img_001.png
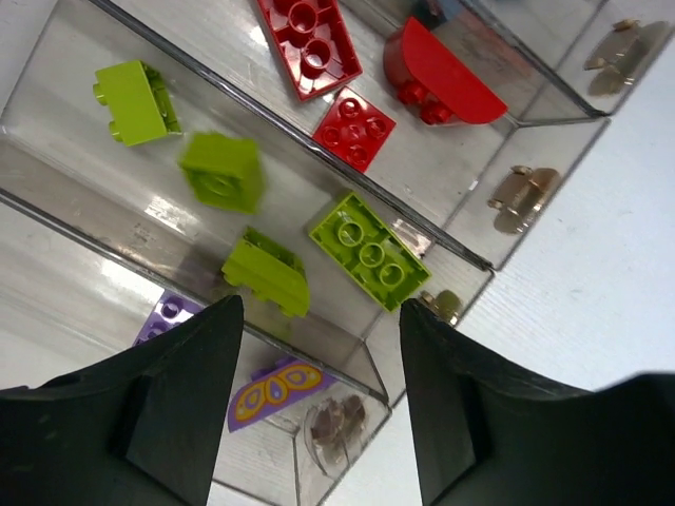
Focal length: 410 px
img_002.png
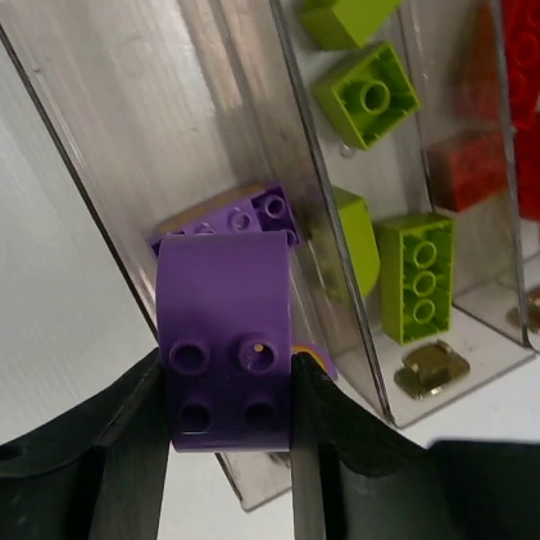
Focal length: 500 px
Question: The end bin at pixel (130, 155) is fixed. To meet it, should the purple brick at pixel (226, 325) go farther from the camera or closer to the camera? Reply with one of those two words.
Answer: farther

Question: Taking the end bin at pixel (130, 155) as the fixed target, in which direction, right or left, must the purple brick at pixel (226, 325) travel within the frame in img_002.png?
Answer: left

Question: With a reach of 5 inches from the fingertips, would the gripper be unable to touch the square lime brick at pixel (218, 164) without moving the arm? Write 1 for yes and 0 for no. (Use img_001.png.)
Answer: 0

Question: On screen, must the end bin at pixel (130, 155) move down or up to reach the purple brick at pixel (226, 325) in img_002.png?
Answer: down

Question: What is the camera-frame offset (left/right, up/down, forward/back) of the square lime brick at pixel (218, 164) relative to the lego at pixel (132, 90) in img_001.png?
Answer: 1.3 inches right, then 1.1 inches down, then 0.5 inches forward

